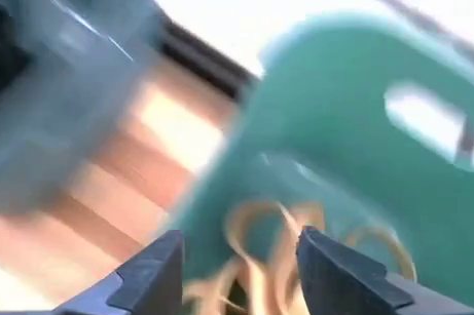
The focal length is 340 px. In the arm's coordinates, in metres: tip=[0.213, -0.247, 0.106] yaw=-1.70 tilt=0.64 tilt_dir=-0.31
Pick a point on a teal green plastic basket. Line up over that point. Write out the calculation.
Teal green plastic basket: pixel (322, 148)
Going straight down, the gripper lands at: (205, 258)
Offset right in the image ≈ 0.074 m
Offset up in the image ≈ 0.070 m
Image right, in the arm's axes = (cos(yaw), sin(yaw)) = (cos(-1.70), sin(-1.70)) = (-0.129, -0.992)
Image up, in the arm's axes = (-sin(yaw), cos(yaw)) = (0.992, -0.129)
Move = offset right · image right + offset up · image up = 0.074 · (-0.129, -0.992) + 0.070 · (0.992, -0.129) = (0.060, -0.082) m
Goal = tip + move = (0.213, -0.247) + (0.060, -0.082) = (0.273, -0.329) m
Distance to move = √(0.060² + (-0.082)²) = 0.102 m
Lined up before the move (within 0.02 m)? 0.102 ≥ 0.02, so no
